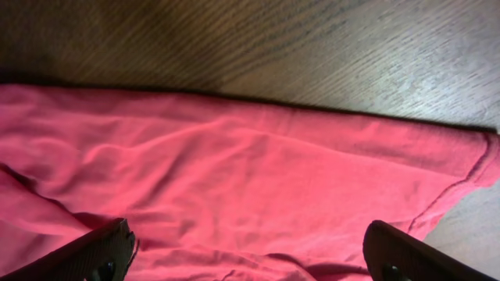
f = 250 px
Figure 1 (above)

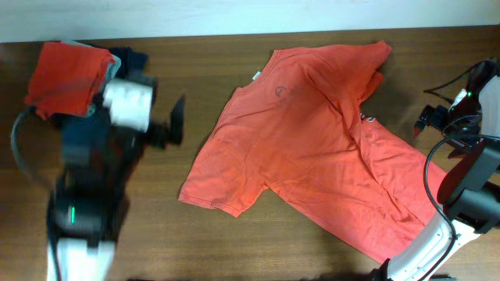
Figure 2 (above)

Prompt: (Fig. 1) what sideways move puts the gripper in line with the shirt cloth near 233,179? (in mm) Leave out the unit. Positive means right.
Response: -11

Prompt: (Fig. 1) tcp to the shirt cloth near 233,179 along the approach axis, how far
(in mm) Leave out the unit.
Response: 90

